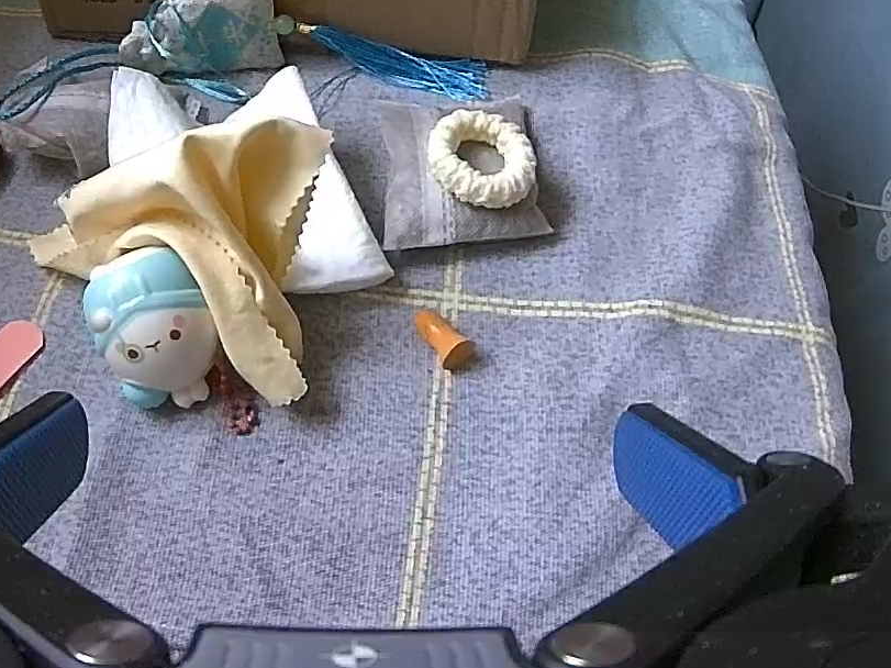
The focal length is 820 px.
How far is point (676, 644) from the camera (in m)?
0.055
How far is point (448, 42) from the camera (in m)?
0.385
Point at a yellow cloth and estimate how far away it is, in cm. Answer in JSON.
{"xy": [203, 210], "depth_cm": 25.1}
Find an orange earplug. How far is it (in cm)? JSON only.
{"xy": [443, 338], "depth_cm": 28.3}
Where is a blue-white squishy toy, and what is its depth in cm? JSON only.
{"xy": [153, 338], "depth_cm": 25.3}
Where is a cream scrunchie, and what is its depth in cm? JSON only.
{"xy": [481, 158], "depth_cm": 33.0}
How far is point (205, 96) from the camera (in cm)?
38.0
